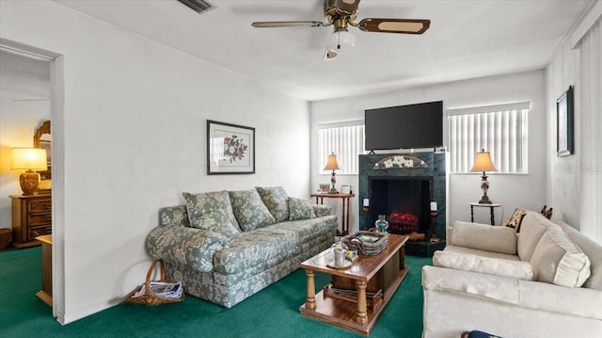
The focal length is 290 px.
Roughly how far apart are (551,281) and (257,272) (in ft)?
7.35

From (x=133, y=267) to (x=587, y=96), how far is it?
4.31 metres

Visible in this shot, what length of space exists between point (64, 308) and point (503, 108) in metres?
5.50

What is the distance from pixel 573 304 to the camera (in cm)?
150

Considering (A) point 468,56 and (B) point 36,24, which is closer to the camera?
(B) point 36,24

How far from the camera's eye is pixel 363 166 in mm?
4844

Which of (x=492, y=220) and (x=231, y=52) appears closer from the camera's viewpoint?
(x=231, y=52)

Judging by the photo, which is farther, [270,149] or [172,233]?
[270,149]

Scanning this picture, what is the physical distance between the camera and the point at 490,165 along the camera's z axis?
3900 mm

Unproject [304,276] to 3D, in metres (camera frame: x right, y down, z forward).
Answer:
(0.04, 1.23, 3.35)

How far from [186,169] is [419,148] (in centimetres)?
337

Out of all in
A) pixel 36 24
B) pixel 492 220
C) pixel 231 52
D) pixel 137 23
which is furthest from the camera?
pixel 492 220

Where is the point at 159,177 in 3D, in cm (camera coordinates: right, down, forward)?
(-150, 9, 310)

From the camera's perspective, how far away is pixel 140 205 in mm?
2904

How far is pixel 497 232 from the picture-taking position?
2891 millimetres

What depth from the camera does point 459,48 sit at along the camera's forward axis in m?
3.25

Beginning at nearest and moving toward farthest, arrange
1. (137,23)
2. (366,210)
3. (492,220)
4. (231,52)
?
(137,23), (231,52), (492,220), (366,210)

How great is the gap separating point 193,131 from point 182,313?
1.97m

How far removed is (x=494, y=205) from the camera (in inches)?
153

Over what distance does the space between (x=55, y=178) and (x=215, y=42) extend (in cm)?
192

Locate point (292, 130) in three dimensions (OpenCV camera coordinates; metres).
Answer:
(-0.16, -0.70, 5.30)

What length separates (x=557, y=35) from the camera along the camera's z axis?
2.93 meters

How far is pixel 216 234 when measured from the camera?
8.90ft
